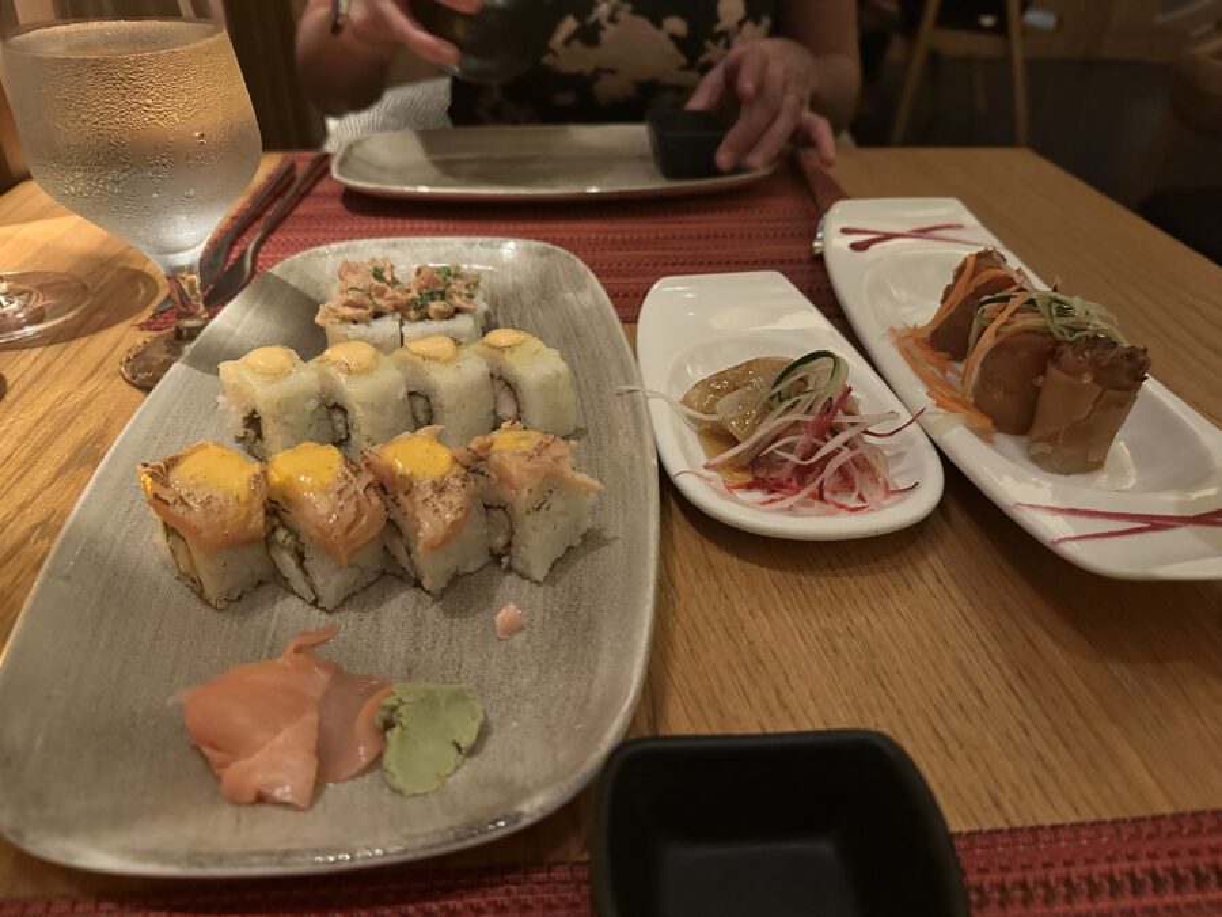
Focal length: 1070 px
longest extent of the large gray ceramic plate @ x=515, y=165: 10.4 inches
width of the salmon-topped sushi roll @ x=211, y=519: 1.5 inches
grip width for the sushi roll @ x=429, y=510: 1.2 inches
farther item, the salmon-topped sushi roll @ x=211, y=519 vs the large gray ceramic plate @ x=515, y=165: the large gray ceramic plate
